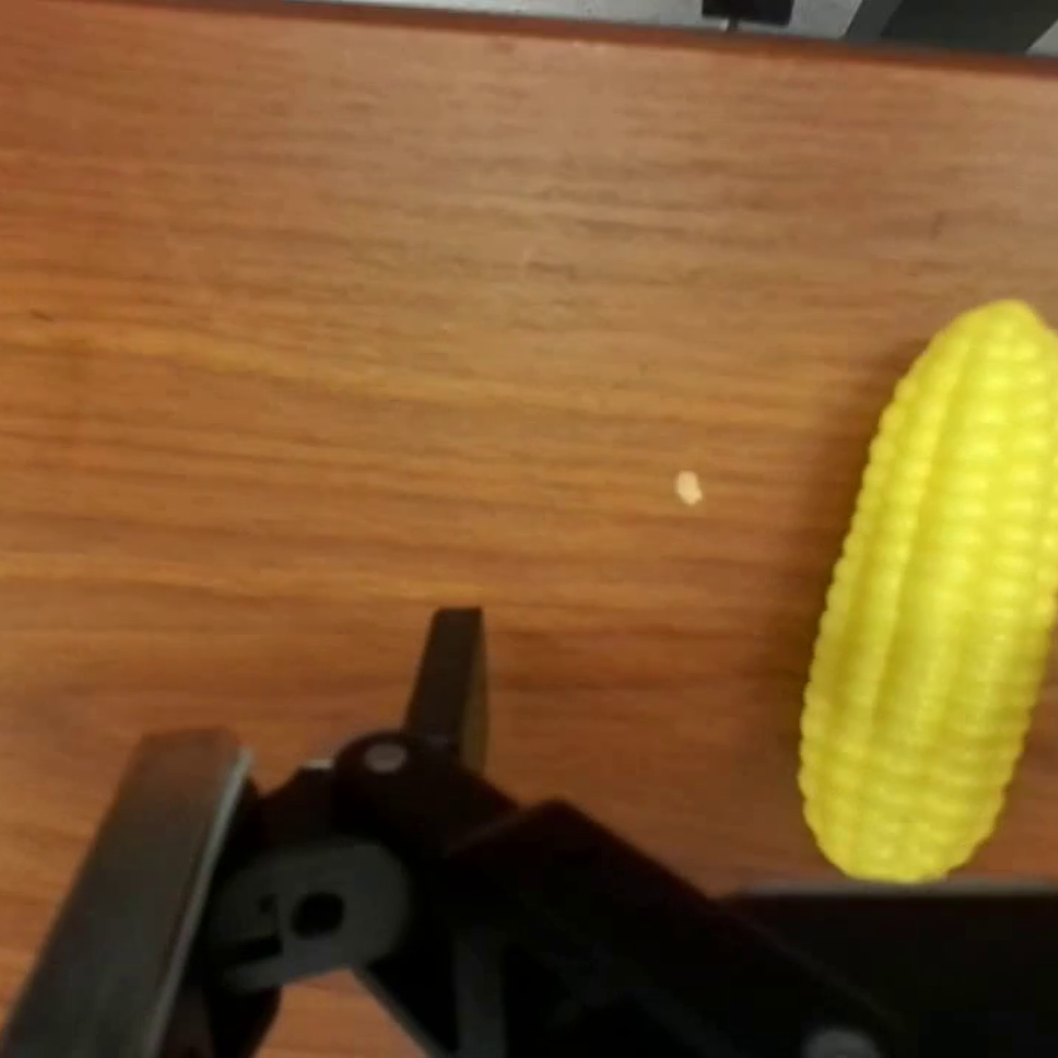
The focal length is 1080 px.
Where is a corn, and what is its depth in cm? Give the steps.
Location: (958, 545)
Edges: (836, 565), (1056, 617)
Size in the image = sqrt((1056 - 836)^2 + (617 - 565)^2) = 226 px
Actual size: about 3.5 cm
Depth = focal length * actual size / size in the image = 1080 * 3.5 / 226 = 16.7 cm
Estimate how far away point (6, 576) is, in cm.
20.2
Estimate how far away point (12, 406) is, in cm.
19.8
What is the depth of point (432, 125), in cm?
19.0
